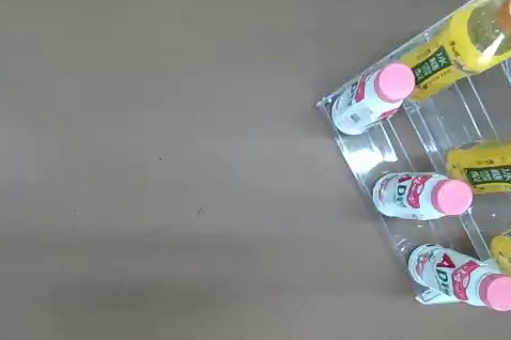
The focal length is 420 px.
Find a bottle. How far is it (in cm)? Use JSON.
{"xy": [421, 197], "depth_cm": 48.0}
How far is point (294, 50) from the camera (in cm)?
62.5
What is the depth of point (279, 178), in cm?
63.8
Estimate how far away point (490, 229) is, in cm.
61.6
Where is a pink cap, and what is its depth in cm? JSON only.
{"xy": [395, 80], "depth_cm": 43.7}
